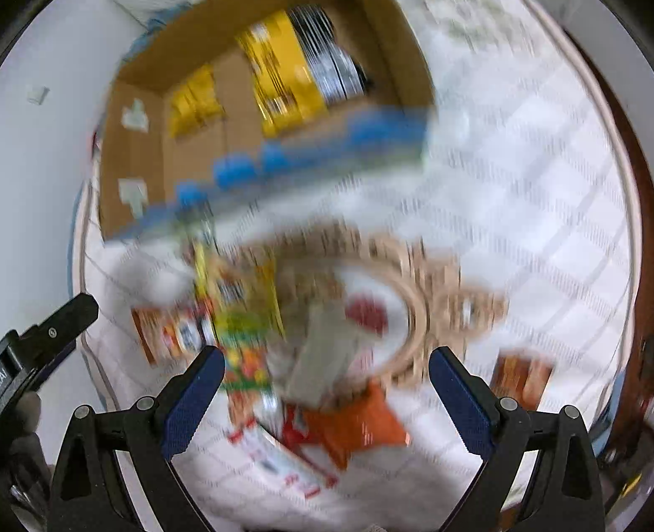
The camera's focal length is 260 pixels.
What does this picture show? It shows a robot-style gripper facing a heap of colourful snack packets on a white-covered round surface, with an open cardboard box holding yellow packets behind them.
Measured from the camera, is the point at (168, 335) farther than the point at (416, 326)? yep
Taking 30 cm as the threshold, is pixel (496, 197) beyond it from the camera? nope
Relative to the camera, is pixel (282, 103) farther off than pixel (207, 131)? nope
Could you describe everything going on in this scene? A pile of colourful snack packets sits in and around a tan, ornate-edged holder on a round surface with a white patterned cover. Behind it is an open cardboard box with a blue front edge and a couple of yellow packets inside, and another brown packet lies off to the right. Two black gripper fingers with dark blue pads reach in from the bottom of the view.
